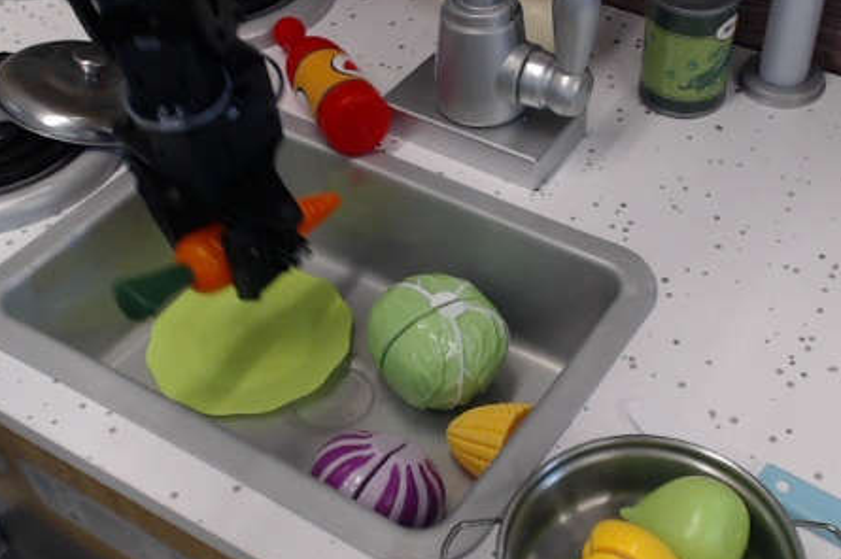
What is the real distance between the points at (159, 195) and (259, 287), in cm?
5.8
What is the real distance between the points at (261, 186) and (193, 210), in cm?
6.1
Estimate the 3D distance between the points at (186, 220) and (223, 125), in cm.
7.7
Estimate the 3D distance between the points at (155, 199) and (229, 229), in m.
0.039
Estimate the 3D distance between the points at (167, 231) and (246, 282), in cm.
4.8
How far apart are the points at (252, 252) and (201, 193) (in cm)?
3.2
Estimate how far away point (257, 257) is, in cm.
48.7
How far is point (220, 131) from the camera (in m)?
0.455
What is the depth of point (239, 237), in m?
0.476
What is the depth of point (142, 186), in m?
0.496
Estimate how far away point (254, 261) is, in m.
0.485
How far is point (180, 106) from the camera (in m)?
0.436
